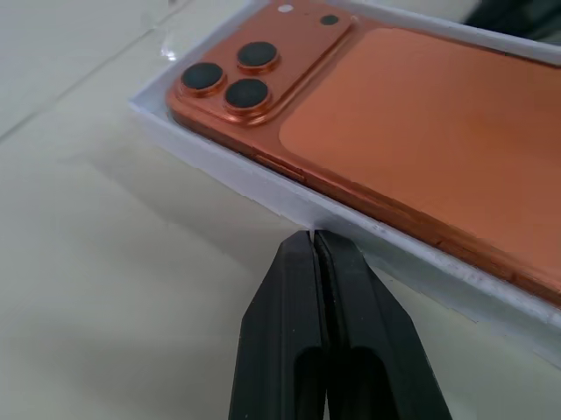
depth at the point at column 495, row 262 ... 2.9 in
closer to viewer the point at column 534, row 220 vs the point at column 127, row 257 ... the point at column 534, row 220
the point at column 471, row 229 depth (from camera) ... 3.1 in
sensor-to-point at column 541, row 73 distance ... 4.2 in
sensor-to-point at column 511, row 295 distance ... 2.9 in
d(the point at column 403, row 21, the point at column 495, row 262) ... 3.8 in
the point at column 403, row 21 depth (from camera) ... 5.0 in
